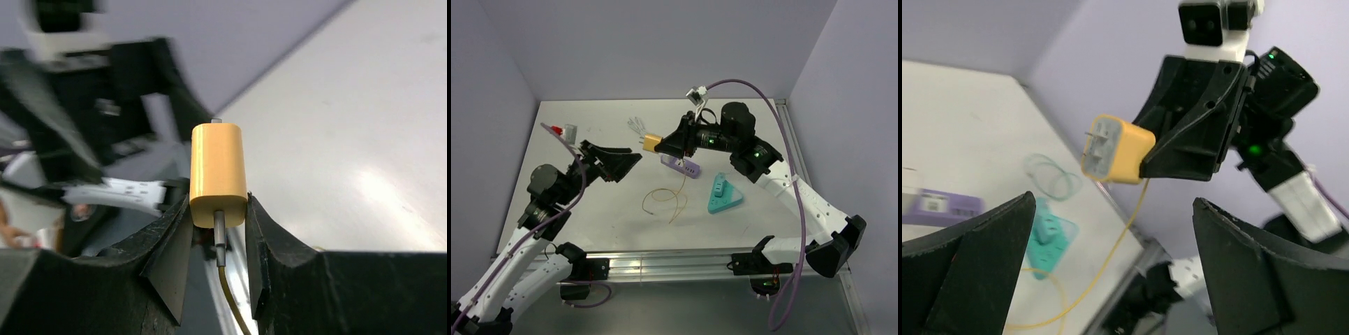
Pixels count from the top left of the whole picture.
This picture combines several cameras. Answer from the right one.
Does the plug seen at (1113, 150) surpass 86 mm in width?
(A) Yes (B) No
B
